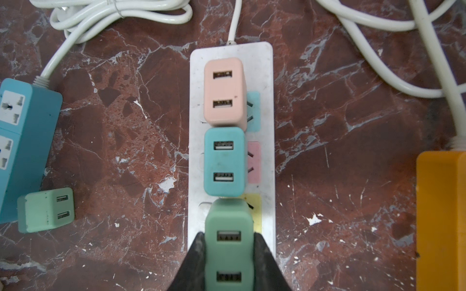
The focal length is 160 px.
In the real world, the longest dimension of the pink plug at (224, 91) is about 4.1 centimetres.
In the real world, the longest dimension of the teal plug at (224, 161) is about 4.0 centimetres.
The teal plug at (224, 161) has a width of 2.6 centimetres.
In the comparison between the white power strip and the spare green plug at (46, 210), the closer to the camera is the white power strip.
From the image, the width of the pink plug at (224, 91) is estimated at 2.7 centimetres.
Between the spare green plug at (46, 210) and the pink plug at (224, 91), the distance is 23.4 centimetres.
